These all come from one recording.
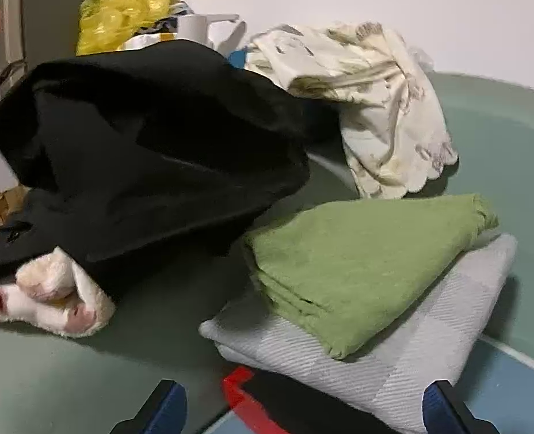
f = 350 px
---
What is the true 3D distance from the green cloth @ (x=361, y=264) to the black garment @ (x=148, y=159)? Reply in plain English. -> It's about 20.5 cm.
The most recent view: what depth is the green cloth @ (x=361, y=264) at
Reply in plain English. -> I'd say 31.7 cm.
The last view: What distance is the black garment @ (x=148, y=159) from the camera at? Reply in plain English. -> It's roughly 24.4 cm from the lens.
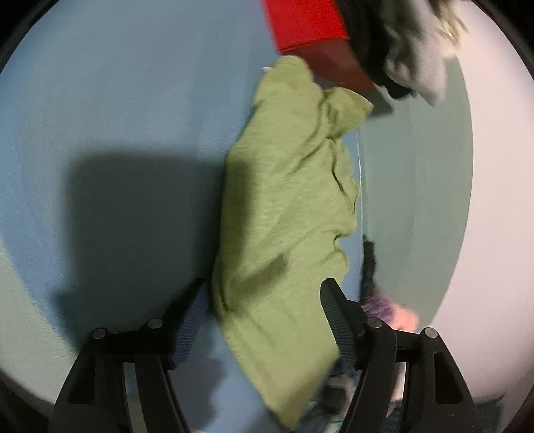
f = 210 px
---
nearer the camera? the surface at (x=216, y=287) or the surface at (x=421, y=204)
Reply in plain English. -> Should be the surface at (x=216, y=287).
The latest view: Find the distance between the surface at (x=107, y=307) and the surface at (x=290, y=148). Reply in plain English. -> Best guess: 14.3 cm.
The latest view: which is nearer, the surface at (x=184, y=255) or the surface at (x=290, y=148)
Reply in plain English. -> Looks like the surface at (x=184, y=255).
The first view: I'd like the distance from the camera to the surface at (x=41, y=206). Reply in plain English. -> Roughly 27.6 cm.
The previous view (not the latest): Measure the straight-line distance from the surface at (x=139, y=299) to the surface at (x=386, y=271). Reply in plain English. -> Roughly 23.9 cm.
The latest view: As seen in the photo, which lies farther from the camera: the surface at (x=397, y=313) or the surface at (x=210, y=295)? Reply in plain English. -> The more distant is the surface at (x=397, y=313).
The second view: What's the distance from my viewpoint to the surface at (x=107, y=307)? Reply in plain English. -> 6.3 cm from the camera.
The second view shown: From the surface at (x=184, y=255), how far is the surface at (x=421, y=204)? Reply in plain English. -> Roughly 51.0 cm.
